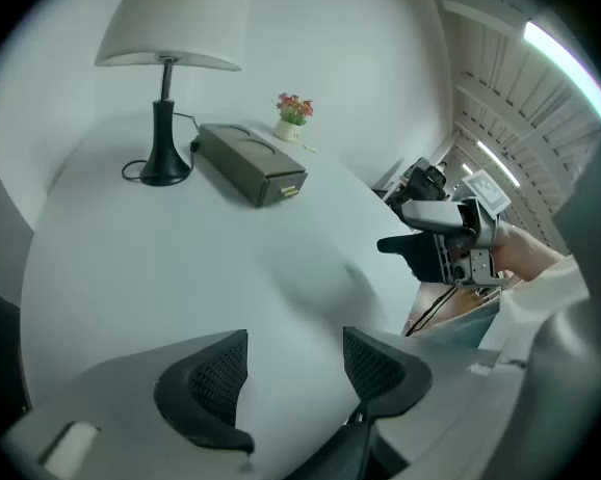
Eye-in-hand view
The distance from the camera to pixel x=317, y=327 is 182 mm.
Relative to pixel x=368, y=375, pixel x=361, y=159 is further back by 1962 mm.
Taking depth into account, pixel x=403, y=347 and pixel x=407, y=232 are 643 mm apart.
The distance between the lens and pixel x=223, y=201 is 249 mm.
